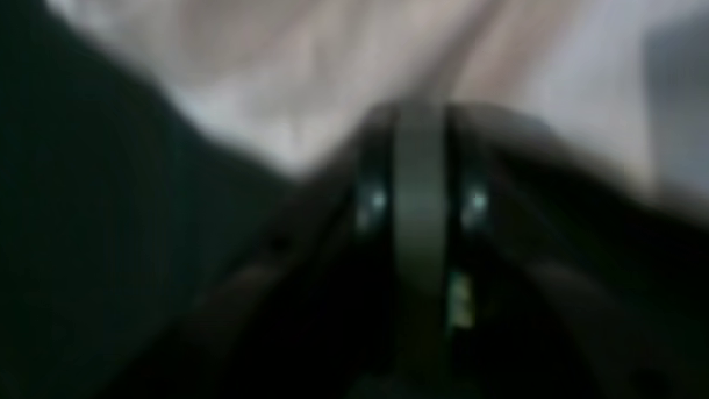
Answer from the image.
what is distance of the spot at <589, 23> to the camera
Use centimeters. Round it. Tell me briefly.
The depth of the spot at <589, 23> is 11 cm.
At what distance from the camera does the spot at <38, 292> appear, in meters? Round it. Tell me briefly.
The distance between the lens and the spot at <38, 292> is 0.22 m.
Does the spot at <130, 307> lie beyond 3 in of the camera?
Yes.
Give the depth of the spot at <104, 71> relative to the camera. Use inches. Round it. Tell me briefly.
The spot at <104, 71> sits 6 in from the camera.
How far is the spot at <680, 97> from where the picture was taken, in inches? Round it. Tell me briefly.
Relative to the camera, the spot at <680, 97> sits at a depth of 4 in.
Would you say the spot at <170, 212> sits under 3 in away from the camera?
No.
